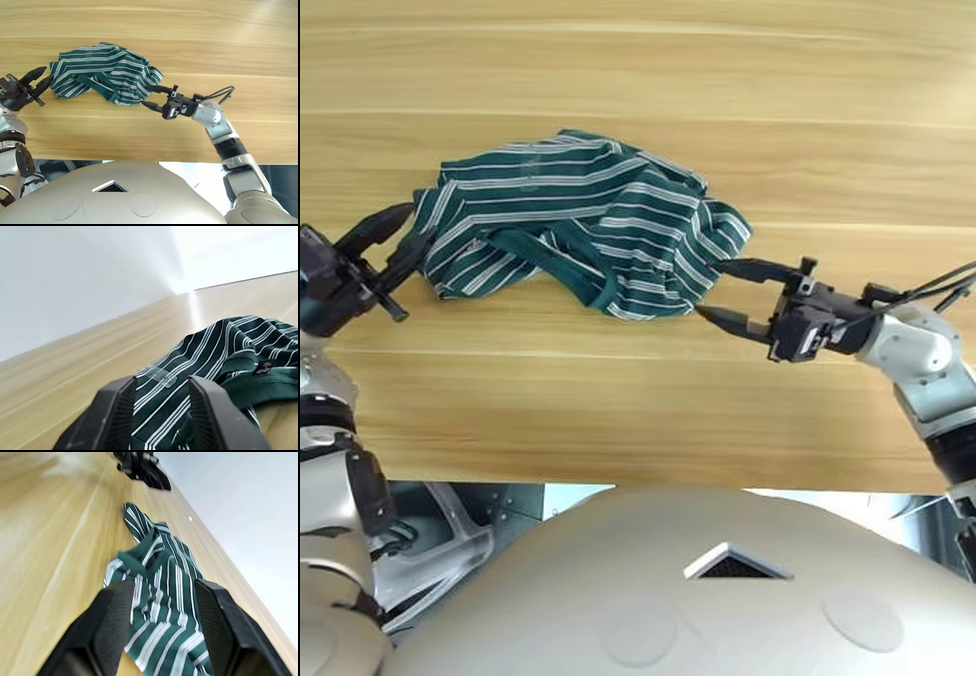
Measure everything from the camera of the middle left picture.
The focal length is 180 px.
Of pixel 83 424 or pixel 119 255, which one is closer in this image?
pixel 83 424

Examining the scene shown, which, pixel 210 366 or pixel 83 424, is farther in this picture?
pixel 210 366

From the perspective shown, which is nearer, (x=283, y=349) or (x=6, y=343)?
(x=283, y=349)

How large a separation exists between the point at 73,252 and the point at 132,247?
244 mm

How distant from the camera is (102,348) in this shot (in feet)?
1.551

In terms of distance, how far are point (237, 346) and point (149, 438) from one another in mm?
175

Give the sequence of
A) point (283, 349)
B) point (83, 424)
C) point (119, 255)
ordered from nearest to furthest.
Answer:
point (83, 424) < point (283, 349) < point (119, 255)

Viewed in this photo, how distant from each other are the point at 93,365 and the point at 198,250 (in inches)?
33.19

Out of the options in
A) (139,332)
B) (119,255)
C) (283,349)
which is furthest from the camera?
(119,255)

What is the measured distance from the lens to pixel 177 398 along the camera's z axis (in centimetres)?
20.1

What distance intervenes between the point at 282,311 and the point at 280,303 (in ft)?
0.211

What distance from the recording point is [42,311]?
2.092 ft

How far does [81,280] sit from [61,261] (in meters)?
0.082

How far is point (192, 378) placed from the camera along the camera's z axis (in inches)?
3.51

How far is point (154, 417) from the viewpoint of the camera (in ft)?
0.606

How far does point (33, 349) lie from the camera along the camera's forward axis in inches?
24.93

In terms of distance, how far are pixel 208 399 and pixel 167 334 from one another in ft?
1.219

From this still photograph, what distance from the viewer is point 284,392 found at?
0.165 meters

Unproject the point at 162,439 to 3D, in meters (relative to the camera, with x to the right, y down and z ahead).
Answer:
(0.012, 0.092, 0.157)

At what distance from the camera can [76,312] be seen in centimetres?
70.7

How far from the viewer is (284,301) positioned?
0.427 metres

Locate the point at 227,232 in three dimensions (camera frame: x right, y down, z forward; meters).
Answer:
(0.349, -0.466, 0.857)

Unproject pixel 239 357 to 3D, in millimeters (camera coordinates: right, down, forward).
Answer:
(111, 24, 218)
